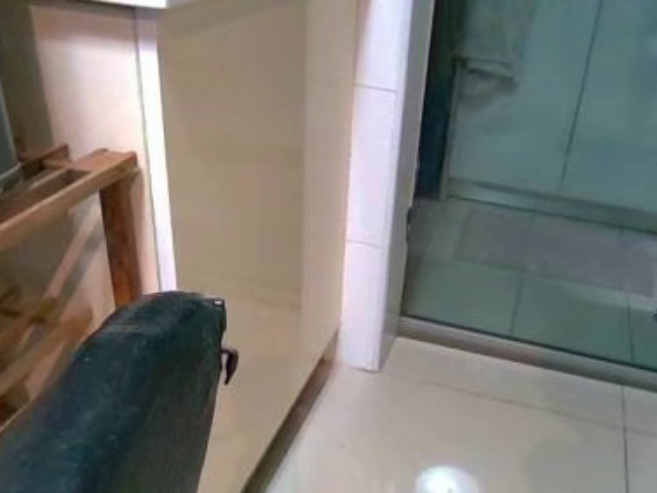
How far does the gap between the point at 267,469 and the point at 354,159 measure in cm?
50.8

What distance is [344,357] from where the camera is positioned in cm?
133.6

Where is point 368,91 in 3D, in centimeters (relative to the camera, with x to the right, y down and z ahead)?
(6.4, -23.9, 108.5)

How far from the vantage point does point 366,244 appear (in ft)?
3.967

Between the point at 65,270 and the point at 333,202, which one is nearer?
the point at 65,270

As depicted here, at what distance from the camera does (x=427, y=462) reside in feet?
3.722

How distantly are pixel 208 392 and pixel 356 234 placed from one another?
111.3 centimetres

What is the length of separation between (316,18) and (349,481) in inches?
26.90

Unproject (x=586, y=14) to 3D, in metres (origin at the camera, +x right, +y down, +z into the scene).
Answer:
(0.414, -0.373, 1.095)

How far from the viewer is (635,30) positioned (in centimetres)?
107.8

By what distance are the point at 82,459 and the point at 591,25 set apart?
1188 mm

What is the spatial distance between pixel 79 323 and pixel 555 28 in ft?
2.807

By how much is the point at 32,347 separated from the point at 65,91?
0.239 m

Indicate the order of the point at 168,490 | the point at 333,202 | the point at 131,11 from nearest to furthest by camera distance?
the point at 168,490 < the point at 131,11 < the point at 333,202

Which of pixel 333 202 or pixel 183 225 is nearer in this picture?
pixel 183 225

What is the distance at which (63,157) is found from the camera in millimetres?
648

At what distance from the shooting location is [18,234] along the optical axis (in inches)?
20.77

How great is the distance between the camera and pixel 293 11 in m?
0.826

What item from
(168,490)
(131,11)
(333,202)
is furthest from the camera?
(333,202)

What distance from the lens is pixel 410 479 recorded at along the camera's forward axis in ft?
3.609

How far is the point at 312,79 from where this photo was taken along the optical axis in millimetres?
923

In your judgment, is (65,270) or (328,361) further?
(328,361)

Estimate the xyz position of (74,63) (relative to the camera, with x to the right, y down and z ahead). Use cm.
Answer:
(-21.0, -15.3, 60.7)
